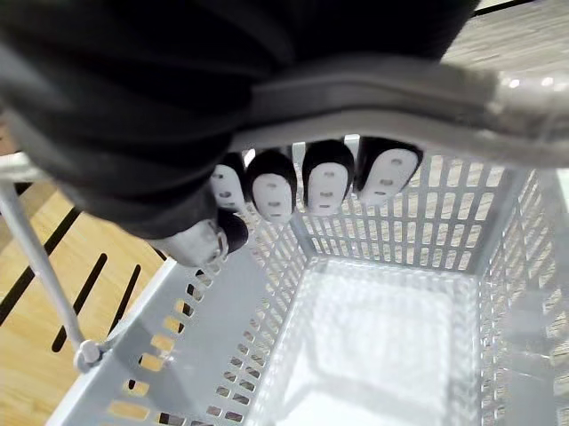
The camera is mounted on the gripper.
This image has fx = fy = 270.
1. From this vantage point, how far off is pixel [556, 364]? Use meters.
0.123
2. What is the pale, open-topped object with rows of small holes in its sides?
A plastic basket
3. Range to pixel [39, 159]? Use meters.
0.053
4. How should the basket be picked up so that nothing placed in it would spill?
Keep it upright and level
5. How far does the camera sit from the basket handle seen at [372, 98]? Use meters.
0.056
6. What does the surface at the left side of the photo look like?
Light wood with dark slots
